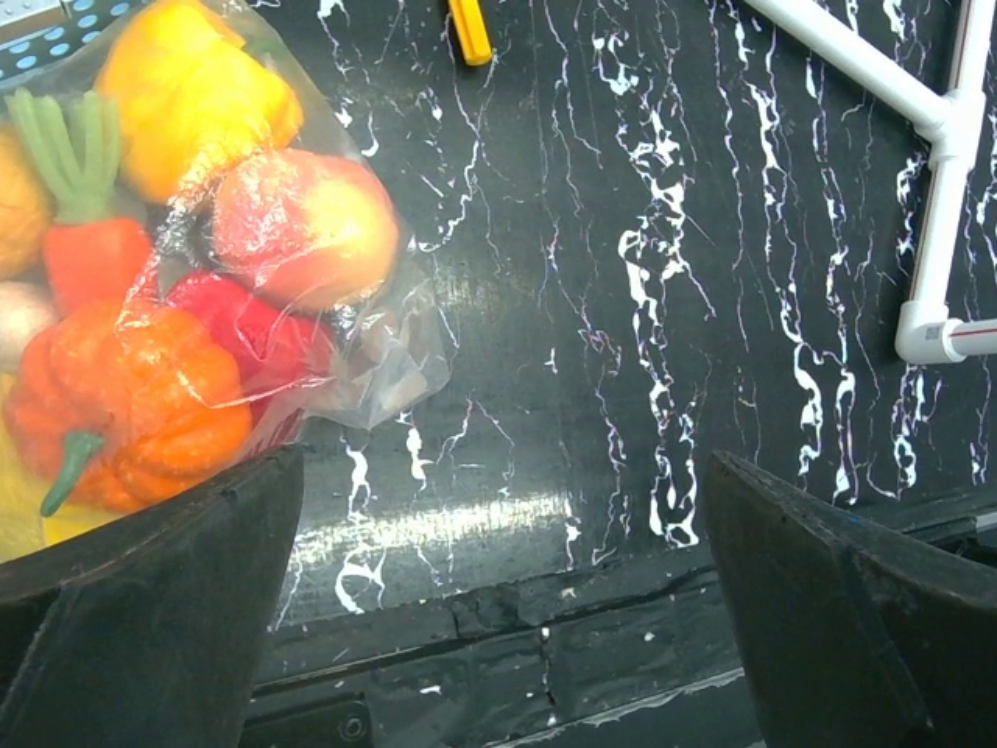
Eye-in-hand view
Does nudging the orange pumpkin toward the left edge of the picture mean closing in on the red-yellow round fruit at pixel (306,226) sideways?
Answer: no
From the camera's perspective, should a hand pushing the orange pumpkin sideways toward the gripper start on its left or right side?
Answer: left
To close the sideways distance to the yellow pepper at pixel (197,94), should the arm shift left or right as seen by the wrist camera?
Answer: left
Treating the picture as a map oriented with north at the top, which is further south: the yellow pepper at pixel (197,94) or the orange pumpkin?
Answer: the orange pumpkin
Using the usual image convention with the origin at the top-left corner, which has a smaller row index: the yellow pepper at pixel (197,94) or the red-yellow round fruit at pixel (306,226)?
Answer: the yellow pepper
